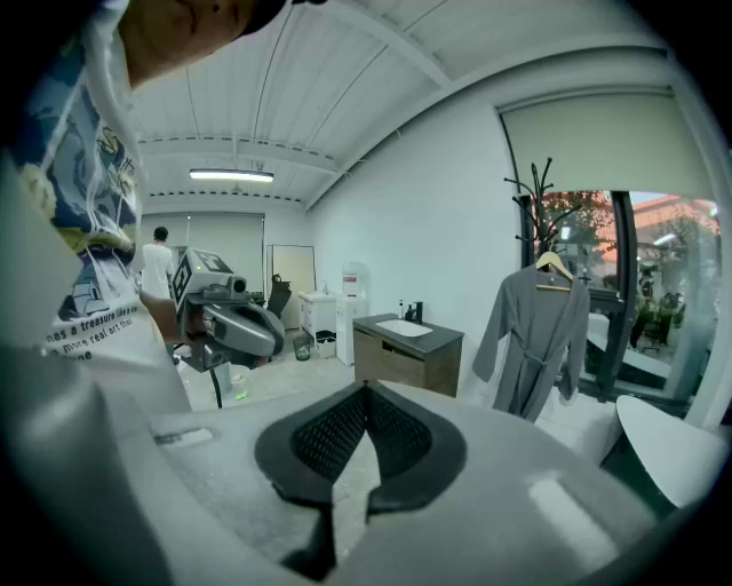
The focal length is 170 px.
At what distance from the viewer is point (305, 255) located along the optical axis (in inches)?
134.68

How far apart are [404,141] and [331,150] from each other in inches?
43.03

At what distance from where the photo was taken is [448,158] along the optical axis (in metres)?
1.048

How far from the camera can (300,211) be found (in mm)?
3497

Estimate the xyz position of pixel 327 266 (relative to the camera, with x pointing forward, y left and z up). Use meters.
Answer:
(2.850, 0.665, 0.456)

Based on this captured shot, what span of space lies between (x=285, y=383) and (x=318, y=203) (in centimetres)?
316.7

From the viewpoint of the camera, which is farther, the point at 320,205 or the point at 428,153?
the point at 320,205

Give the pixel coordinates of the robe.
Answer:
(538, 338)

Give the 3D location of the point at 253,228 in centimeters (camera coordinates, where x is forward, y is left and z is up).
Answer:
(310.6, 237.7, 135.6)

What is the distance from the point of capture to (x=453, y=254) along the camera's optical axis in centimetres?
113.5

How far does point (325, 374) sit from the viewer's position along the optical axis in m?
1.696

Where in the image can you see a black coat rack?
(536, 196)

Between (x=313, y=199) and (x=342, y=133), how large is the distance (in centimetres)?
169.4

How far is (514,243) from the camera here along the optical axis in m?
0.806

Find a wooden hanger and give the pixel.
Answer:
[557, 264]

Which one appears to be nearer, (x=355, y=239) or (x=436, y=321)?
(x=436, y=321)

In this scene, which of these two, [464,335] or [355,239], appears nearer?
[464,335]

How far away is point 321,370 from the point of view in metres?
1.780

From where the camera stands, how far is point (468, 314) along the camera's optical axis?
1070mm

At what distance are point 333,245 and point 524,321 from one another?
255.2 centimetres
